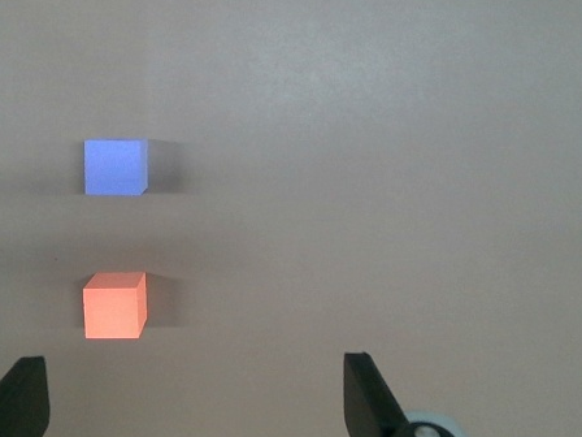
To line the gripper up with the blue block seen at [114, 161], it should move 110 mm left and 35 mm up.
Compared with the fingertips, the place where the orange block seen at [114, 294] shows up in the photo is higher.
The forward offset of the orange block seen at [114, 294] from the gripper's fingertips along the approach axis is 399 mm.
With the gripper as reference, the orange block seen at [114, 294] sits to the left.
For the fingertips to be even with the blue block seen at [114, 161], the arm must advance 392 mm.
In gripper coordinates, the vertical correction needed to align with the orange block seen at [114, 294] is 117 mm down.
